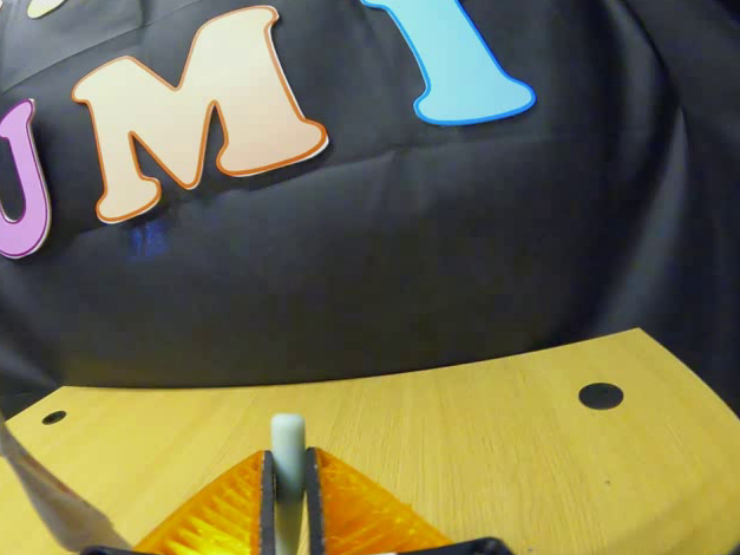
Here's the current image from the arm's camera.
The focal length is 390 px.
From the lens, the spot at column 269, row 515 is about 8.6 centimeters away.
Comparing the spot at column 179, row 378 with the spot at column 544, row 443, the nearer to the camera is the spot at column 544, row 443.
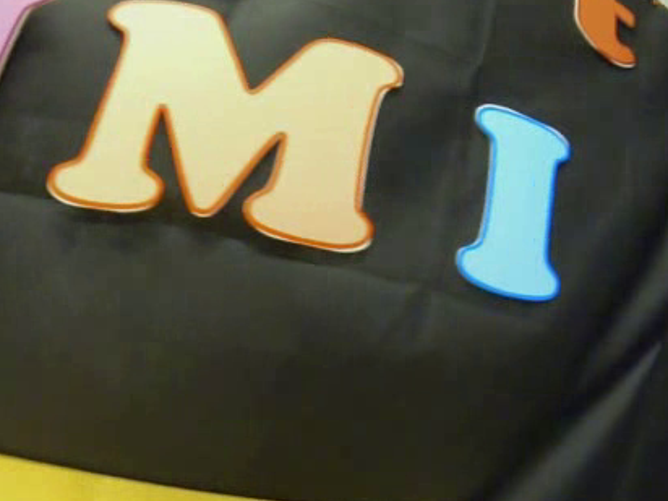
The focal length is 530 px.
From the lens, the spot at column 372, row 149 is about 60.1 centimeters away.
